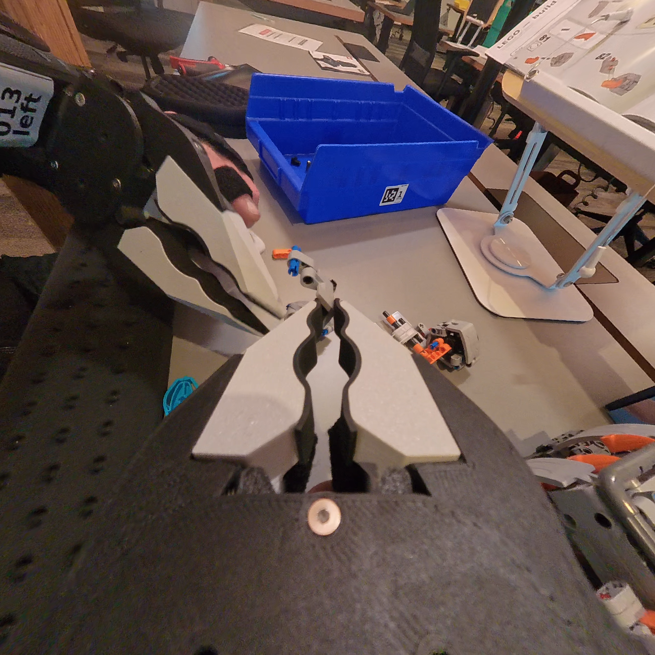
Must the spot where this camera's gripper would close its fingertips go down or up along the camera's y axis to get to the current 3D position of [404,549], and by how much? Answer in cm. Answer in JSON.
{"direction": "down", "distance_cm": 5.2}

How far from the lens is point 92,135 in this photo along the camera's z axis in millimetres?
147

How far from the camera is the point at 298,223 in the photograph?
0.371 metres

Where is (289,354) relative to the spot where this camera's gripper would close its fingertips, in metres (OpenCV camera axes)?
(-0.013, 0.024, -0.058)

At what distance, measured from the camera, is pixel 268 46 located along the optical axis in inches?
37.04

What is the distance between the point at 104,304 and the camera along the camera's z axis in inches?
9.00

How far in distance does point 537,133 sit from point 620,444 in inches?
14.03

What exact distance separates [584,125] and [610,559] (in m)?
0.340

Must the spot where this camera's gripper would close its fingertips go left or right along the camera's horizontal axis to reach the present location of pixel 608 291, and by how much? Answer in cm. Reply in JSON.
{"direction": "right", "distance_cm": 41.1}

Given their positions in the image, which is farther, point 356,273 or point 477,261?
point 477,261

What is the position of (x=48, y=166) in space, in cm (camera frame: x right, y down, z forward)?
(-16.0, -9.3, 15.8)

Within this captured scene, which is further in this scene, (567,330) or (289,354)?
(567,330)

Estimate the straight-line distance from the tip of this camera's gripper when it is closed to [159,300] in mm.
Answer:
178

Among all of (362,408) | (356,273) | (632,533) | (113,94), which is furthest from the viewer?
(356,273)

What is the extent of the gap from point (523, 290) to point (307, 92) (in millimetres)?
426

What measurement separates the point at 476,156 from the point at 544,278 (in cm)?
20.1

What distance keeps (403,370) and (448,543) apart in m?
0.048

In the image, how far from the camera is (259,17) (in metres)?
1.193

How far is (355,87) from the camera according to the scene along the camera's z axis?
442mm

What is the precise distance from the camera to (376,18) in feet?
13.769

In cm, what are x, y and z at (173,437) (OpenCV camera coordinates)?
(-3.7, 2.7, 6.7)

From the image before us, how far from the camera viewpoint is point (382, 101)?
479 millimetres

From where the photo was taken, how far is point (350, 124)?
478 mm

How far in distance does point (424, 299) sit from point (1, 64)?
338mm

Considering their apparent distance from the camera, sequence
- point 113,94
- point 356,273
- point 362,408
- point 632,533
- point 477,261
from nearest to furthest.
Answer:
point 362,408, point 632,533, point 113,94, point 356,273, point 477,261

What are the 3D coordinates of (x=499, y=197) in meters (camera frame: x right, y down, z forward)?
(0.326, -0.246, 0.520)

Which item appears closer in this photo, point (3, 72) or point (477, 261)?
point (3, 72)
